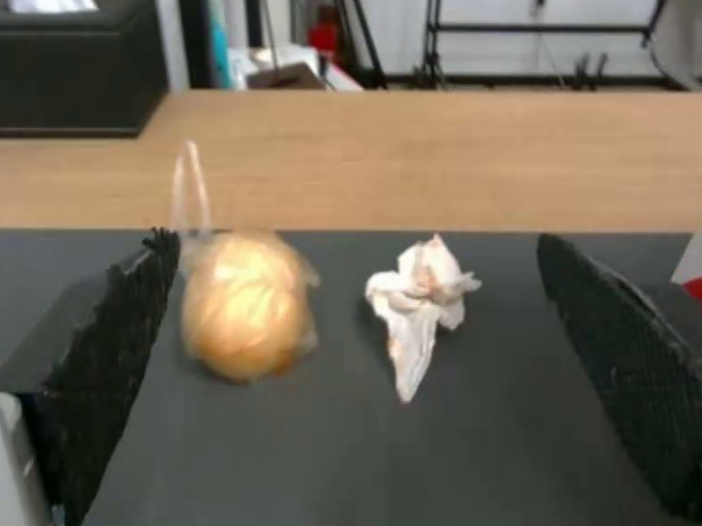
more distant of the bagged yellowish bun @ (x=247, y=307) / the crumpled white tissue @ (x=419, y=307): the crumpled white tissue
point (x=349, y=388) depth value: 10.5 inches
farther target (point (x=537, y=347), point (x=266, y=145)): point (x=266, y=145)
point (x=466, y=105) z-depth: 21.7 inches
